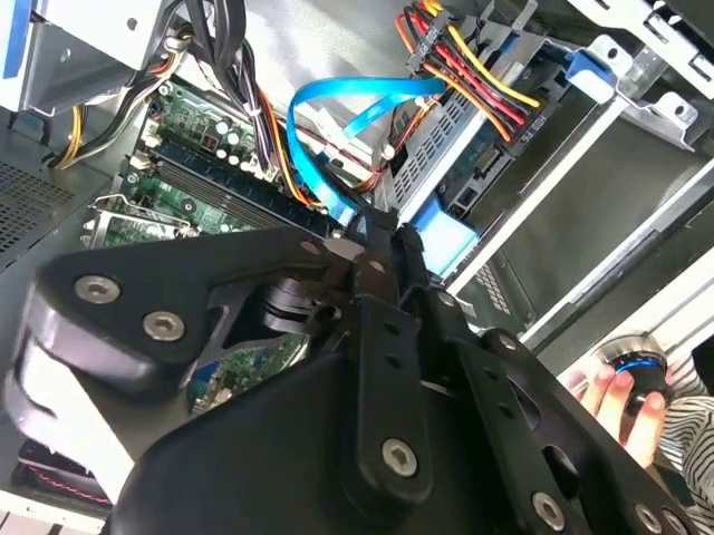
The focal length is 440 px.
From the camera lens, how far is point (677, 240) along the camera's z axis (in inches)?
6.79

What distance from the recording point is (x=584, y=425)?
0.316 ft

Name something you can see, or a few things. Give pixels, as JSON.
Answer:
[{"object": "blue flat cable", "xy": [374, 113]}]

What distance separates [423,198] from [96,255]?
140 millimetres

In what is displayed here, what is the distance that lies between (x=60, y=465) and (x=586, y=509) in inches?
12.48

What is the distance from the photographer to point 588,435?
0.306ft

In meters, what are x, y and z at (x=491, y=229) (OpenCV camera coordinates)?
(0.060, -0.016, 0.194)

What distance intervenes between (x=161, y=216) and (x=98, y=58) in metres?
0.150

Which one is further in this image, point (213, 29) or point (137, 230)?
point (137, 230)

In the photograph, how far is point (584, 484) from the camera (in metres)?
0.089

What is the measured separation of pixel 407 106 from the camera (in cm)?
25.7

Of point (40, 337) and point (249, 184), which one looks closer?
point (40, 337)

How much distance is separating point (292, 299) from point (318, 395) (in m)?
0.035

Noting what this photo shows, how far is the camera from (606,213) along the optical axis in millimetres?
227

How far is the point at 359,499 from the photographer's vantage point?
6.0cm

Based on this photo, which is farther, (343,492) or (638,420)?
(638,420)

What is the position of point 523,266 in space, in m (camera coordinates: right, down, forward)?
(0.105, 0.001, 0.274)

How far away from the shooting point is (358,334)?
87mm
